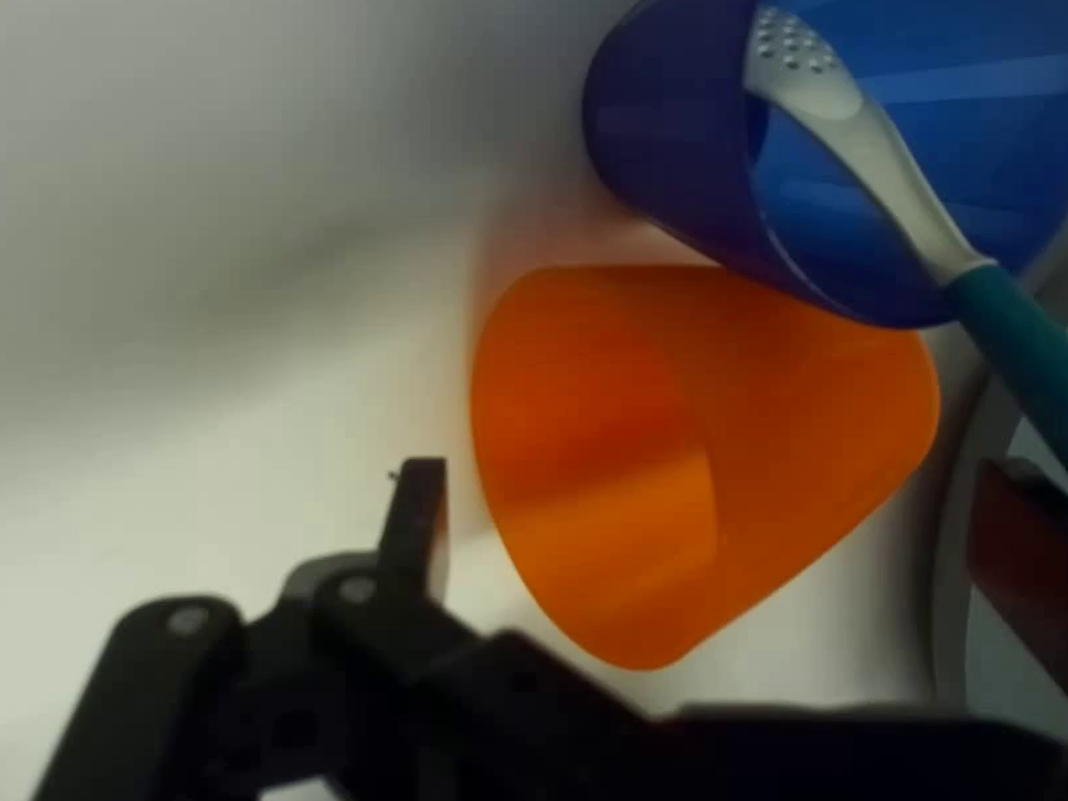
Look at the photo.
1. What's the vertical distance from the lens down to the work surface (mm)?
The lens's height over the work surface is 202mm.
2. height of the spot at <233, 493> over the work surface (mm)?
The spot at <233, 493> is 0mm above the work surface.
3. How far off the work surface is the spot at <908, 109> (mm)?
The spot at <908, 109> is 42mm above the work surface.
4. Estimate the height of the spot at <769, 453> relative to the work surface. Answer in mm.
Relative to the work surface, the height of the spot at <769, 453> is 69mm.
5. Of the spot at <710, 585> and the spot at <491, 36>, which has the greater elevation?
Of the spot at <710, 585> and the spot at <491, 36>, the spot at <710, 585> is higher.
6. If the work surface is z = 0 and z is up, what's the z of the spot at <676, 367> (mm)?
Measured up from the work surface, the spot at <676, 367> is at 61mm.
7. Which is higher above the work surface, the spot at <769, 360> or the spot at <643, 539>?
Of the spot at <769, 360> and the spot at <643, 539>, the spot at <769, 360> is higher.
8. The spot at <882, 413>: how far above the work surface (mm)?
The spot at <882, 413> is 58mm above the work surface.
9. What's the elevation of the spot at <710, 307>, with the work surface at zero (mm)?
The spot at <710, 307> is 52mm above the work surface.
